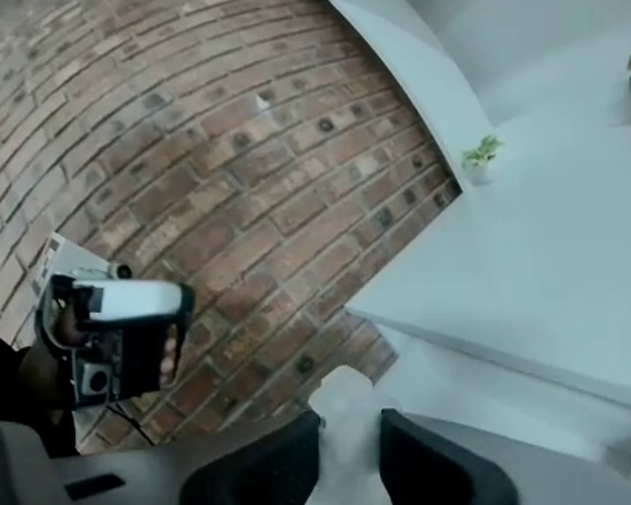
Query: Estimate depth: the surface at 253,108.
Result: 446 mm.
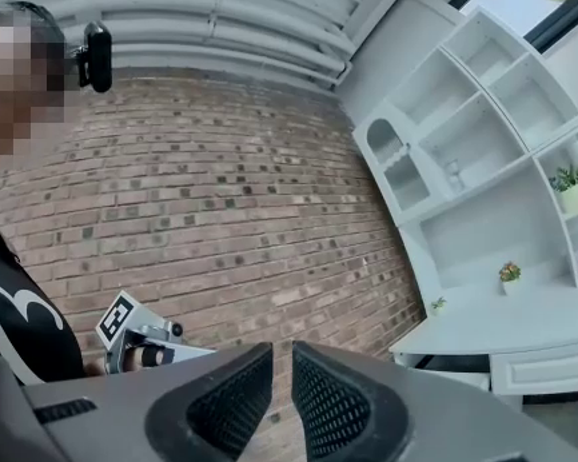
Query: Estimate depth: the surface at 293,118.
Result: 1206 mm.
